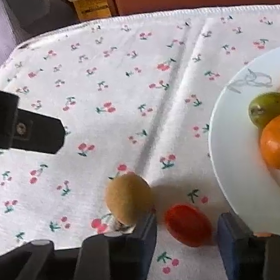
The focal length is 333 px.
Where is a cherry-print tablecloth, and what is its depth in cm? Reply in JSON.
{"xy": [109, 91], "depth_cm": 28.0}
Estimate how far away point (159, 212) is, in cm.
18.6
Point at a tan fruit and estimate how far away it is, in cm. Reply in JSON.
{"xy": [127, 198], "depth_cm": 17.3}
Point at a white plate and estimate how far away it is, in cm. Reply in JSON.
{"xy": [234, 127], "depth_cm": 20.4}
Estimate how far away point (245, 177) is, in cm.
17.9
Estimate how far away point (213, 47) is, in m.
0.29
